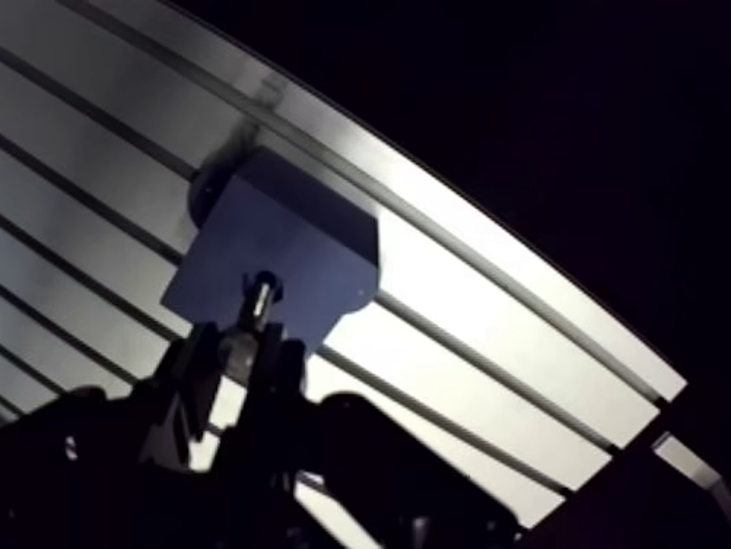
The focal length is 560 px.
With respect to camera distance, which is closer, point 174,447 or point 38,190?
point 174,447

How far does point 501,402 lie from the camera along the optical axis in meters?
0.352

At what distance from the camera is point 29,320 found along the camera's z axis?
1.111 feet

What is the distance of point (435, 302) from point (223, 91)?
0.169 meters

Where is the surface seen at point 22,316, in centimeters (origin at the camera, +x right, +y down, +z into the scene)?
(-23.9, 2.8, 33.7)

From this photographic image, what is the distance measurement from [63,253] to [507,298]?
0.276m

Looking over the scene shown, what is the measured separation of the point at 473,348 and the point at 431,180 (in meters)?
0.107

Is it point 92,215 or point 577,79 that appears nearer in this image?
point 92,215

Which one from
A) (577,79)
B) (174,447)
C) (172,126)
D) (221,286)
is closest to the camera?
(174,447)

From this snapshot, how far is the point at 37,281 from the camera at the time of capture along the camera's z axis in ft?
1.070

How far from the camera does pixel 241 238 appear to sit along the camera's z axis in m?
0.237

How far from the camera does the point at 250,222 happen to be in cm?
23.5

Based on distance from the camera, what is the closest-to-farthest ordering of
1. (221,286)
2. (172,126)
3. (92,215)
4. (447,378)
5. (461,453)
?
1. (221,286)
2. (172,126)
3. (92,215)
4. (447,378)
5. (461,453)

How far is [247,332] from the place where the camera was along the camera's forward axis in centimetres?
17.7

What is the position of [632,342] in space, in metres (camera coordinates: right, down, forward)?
(0.174, 0.043, 0.333)

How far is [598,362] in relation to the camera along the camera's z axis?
13.41 inches

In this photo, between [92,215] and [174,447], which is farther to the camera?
[92,215]

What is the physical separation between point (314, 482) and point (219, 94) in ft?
0.886

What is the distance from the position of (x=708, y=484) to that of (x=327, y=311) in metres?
2.022

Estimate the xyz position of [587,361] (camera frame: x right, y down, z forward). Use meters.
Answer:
(0.144, 0.055, 0.339)

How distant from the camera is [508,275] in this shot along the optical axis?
0.320 meters

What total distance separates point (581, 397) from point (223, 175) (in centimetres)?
26.5

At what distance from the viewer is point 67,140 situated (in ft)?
0.952
